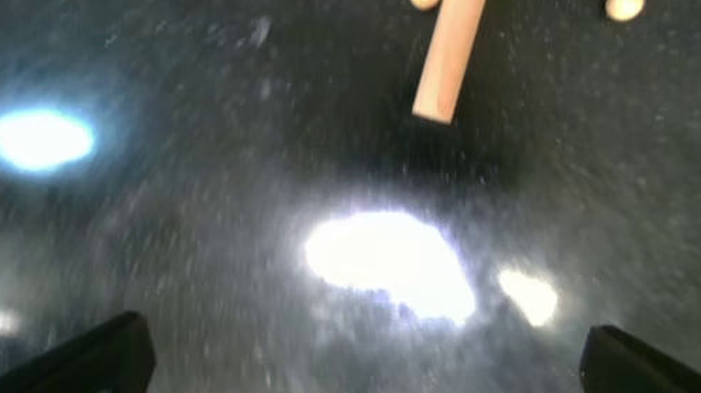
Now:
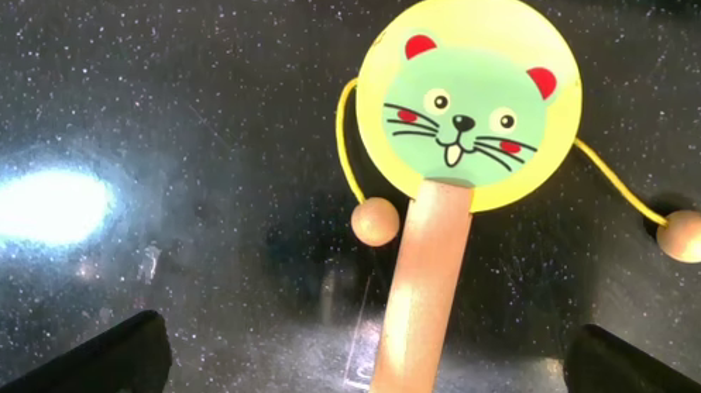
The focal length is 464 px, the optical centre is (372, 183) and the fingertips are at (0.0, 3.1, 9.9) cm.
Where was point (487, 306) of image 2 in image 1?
[493, 62]
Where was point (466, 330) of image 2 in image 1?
[478, 79]
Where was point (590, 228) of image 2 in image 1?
[564, 6]
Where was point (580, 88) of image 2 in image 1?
out of view
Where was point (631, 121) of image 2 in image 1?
out of view
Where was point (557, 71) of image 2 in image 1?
out of view
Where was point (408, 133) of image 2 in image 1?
out of view
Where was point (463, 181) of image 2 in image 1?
out of view
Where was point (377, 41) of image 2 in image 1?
out of view
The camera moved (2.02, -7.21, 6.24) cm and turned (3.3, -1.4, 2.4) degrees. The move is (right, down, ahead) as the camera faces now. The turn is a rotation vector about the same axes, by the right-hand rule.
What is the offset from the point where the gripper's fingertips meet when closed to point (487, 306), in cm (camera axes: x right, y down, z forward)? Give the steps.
Same point in image 1: (493, 62)
Lens distortion: small
Without the rotation = (493, 62) rotated by (-3.3, 1.4, -2.4) degrees = (499, 84)
Disparity in y = 84 - 306 = -222 px
Pixels from centre = 84 - 183 = -99 px
Depth = (focal length * move down - pixels from centre * move ahead) / disparity = (464 * (-7.21) - (-99) * 6.24) / (-222) = (-3345.44 - (-617.76)) / (-222) = -2727.68 / (-222) = 12.3 cm
Right of the camera = (x - centre x) * depth / focal length = (487 - 372) * 12.3 / 464 = 3.0 cm
Down from the camera = (y - centre y) * depth / focal length = (306 - 183) * 12.3 / 464 = 3.3 cm
From the fingertips = (right, down, depth) - fingertips = (3.0, 3.3, 12.3) - (0.0, 3.1, 9.9) = (3.0, 0.2, 2.4) cm
Between the fingers? no
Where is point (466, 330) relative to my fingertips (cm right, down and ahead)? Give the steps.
Same point in image 1: (478, 79)
Lens distortion: small
Without the rotation = (478, 79) rotated by (-3.3, 1.4, -2.4) degrees = (485, 102)
Disparity in y = 102 - 330 = -228 px
Pixels from centre = 102 - 183 = -81 px
Depth = (focal length * move down - pixels from centre * move ahead) / disparity = (464 * (-7.21) - (-81) * 6.24) / (-228) = (-3345.44 - (-505.44)) / (-228) = -2840 / (-228) = 12.5 cm
Right of the camera = (x - centre x) * depth / focal length = (466 - 372) * 12.5 / 464 = 2.5 cm
Down from the camera = (y - centre y) * depth / focal length = (330 - 183) * 12.5 / 464 = 4.0 cm
From the fingertips = (right, down, depth) - fingertips = (2.5, 4.0, 12.5) - (0.0, 3.1, 9.9) = (2.5, 0.9, 2.6) cm
Between the fingers? no
